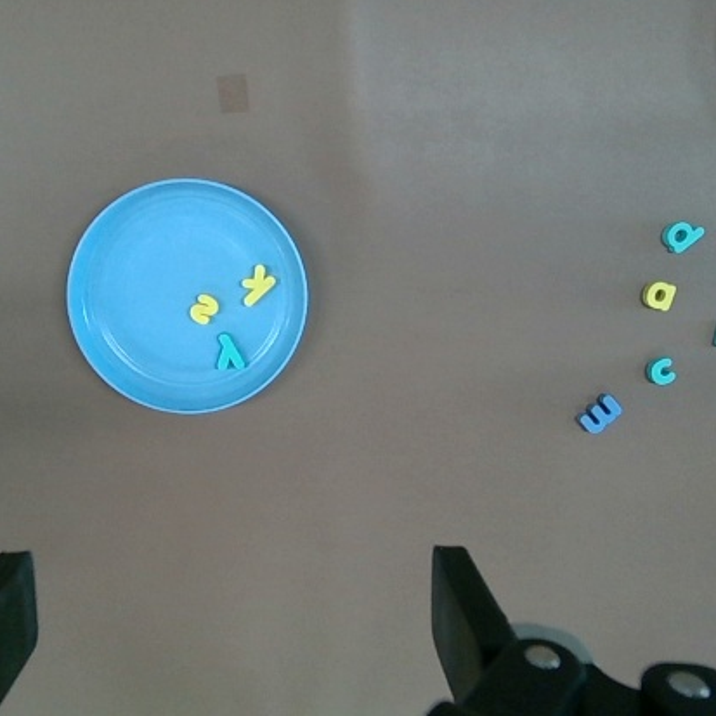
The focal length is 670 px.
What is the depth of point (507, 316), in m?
0.604
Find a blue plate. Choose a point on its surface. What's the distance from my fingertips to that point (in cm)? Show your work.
Where the fingertips would meet: at (237, 561), depth ≈ 16.4 cm
Blue plate: at (179, 240), depth ≈ 56.7 cm
Ahead = object depth − fingertip depth = 56.7 − 16.4 = 40.3 cm
Right of the fingertips ≈ -7.4 cm
Down from the fingertips ≈ -11.9 cm
Total distance = √(ahead² + right² + down²) = √(40.3² + (-7.4)² + (-11.9)²) = 42.7 cm
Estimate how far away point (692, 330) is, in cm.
61.8
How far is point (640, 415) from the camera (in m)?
0.630
